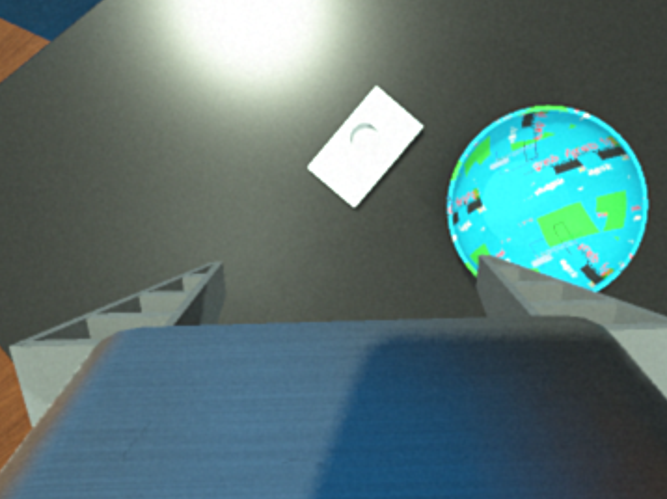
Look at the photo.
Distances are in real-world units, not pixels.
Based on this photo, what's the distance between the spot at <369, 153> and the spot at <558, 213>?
About 12.9 cm
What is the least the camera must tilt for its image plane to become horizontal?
About 8°
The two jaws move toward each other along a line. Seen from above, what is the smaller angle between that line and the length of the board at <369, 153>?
About 48°
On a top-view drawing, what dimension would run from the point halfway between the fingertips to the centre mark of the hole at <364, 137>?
About 5.5 cm
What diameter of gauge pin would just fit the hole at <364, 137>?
About 2.0 cm
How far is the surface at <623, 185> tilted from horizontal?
About 63°
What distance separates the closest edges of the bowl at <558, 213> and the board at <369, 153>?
About 3.7 cm
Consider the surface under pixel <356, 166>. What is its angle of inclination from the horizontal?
About 0°
